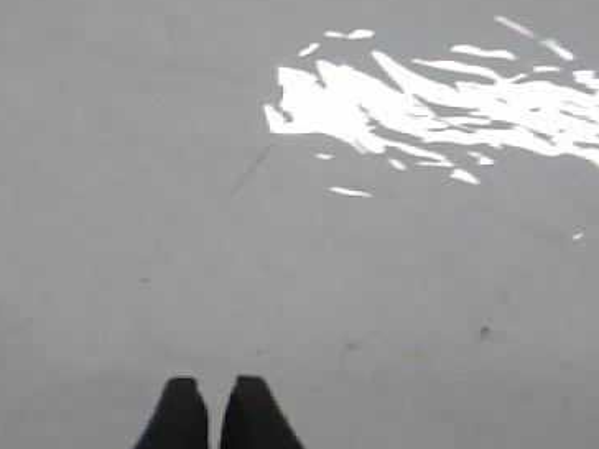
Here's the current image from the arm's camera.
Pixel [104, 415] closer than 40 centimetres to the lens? Yep.
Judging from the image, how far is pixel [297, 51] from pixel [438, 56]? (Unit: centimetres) Close to 3.7 centimetres.
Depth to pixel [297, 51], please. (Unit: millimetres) Somewhere near 211 millimetres.
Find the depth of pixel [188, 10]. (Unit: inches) 8.3 inches.
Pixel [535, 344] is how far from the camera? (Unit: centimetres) Around 19.7 centimetres.
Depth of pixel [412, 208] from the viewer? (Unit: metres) Approximately 0.203 metres.
